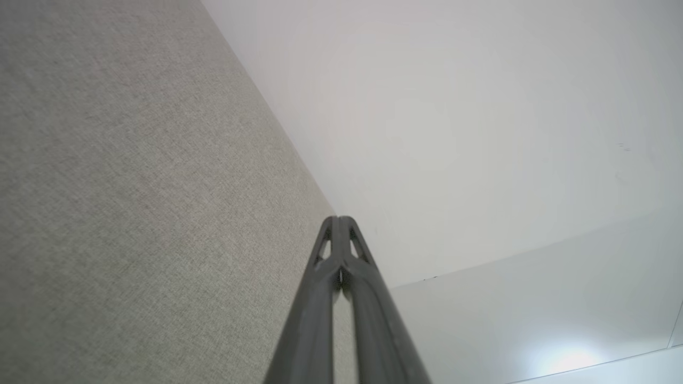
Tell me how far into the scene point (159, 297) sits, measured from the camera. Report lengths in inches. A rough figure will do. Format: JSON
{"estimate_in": 6}
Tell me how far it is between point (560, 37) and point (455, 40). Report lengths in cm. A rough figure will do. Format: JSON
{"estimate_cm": 17}
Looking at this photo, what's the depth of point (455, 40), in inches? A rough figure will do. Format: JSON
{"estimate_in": 18}
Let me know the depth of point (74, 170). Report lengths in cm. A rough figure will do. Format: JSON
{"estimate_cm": 14}
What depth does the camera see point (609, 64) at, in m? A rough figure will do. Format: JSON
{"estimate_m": 0.43}
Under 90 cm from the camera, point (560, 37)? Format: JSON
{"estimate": true}
